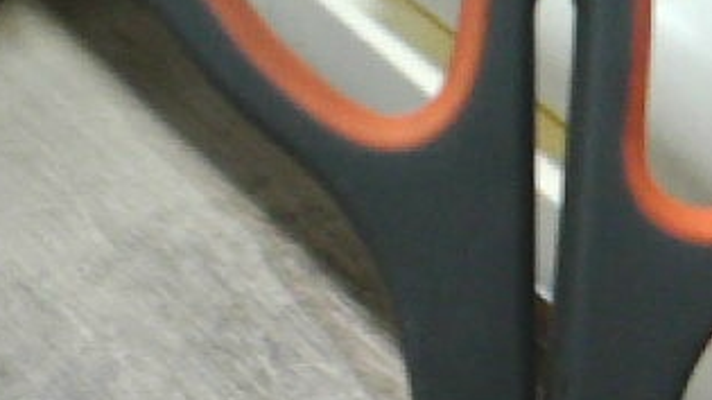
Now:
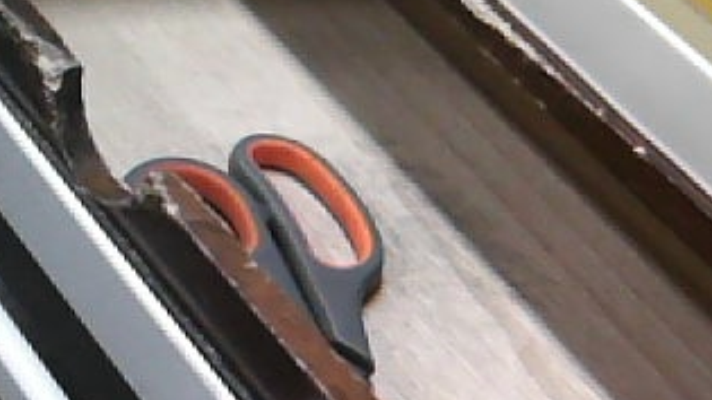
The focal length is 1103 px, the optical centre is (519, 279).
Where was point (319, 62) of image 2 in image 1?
[157, 78]
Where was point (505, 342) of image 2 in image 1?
out of view
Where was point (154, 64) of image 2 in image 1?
out of view
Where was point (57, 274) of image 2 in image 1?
out of view
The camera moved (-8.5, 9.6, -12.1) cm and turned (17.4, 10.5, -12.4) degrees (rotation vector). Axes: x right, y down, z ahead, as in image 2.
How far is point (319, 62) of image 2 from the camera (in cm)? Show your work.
Match in image 1: (157, 78)
Lens distortion: small
With the camera's turn undone = (157, 78) rotated by (-17.4, -10.5, 12.4) degrees = (-54, 311)
Shift in x = -54 - 319 = -373 px
Pixels from centre = -54 - 519 = -573 px
Depth = (focal length * move right - pixels from centre * move ahead) / shift = (1103 * (-8.5) - (-573) * (-12.1)) / (-373) = (-9375.5 - 6933.3) / (-373) = -16308.8 / (-373) = 43.7 cm
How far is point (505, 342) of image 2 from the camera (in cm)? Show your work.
Match in image 1: out of view, so can't triangulate
Estimated depth ≈ 35.8 cm
